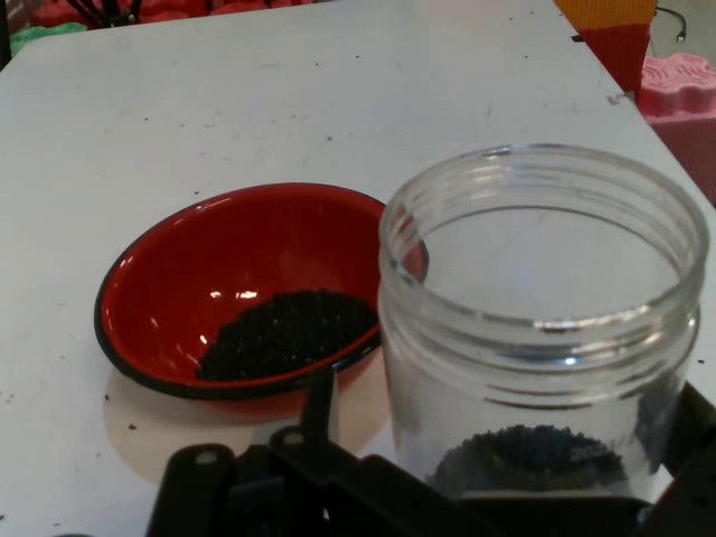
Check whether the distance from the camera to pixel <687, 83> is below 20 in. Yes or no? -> no
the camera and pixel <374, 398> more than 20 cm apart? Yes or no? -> yes
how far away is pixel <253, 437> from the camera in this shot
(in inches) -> 12.6 in
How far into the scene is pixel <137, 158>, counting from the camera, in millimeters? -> 548 mm
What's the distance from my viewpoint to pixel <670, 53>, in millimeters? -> 1776 mm
